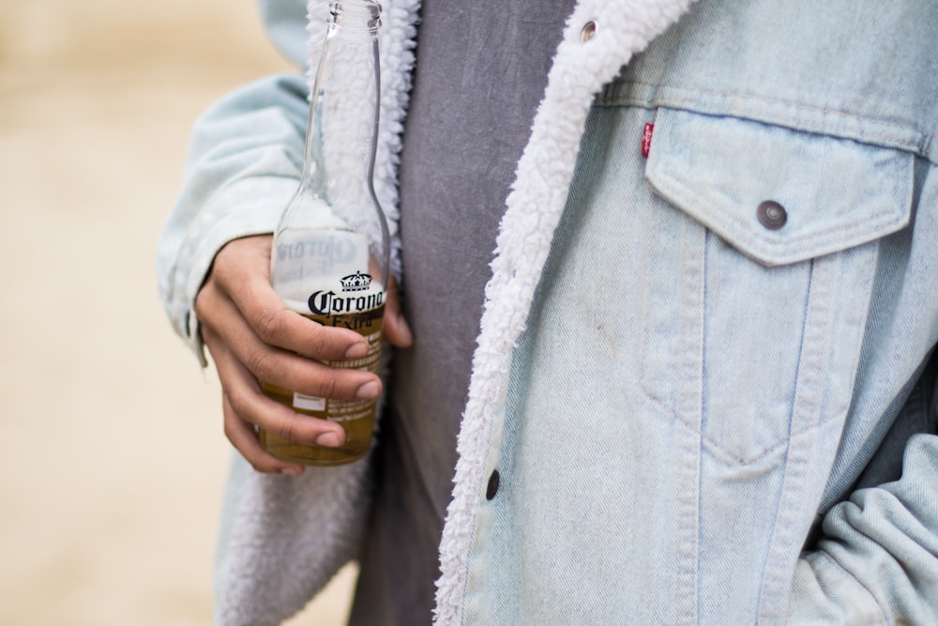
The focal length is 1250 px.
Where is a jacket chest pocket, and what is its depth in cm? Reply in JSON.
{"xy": [763, 275], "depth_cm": 59.1}
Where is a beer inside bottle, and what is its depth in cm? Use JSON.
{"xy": [331, 407], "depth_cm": 70.5}
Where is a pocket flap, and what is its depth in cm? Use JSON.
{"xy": [782, 176], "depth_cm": 59.3}
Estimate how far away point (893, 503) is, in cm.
60.4
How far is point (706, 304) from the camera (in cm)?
59.8
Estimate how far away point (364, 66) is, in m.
0.730
